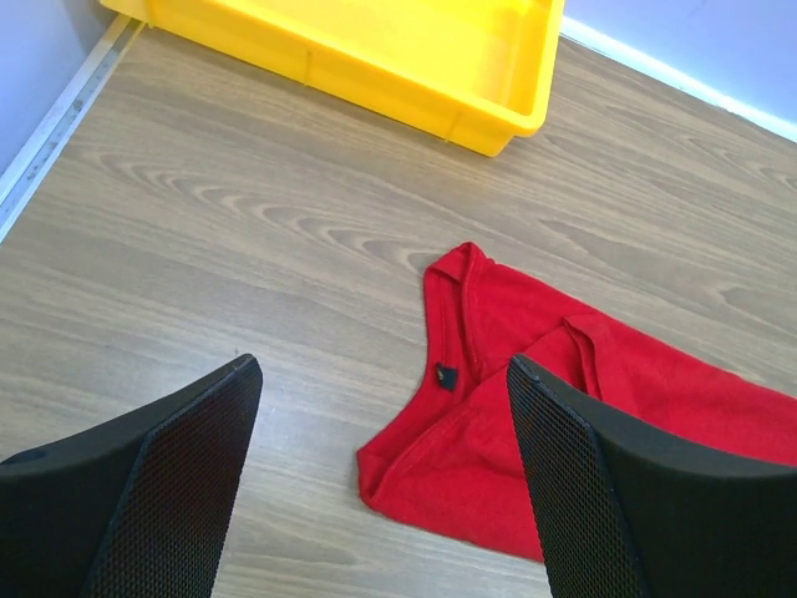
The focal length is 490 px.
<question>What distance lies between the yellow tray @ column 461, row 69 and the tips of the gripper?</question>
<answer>39.7 cm, roughly.</answer>
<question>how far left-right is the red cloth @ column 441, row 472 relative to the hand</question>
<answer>Around 3.2 cm right.</answer>
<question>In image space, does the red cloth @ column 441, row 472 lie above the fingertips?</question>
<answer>No.</answer>
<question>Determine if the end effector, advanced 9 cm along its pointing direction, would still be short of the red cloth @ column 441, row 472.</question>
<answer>no</answer>
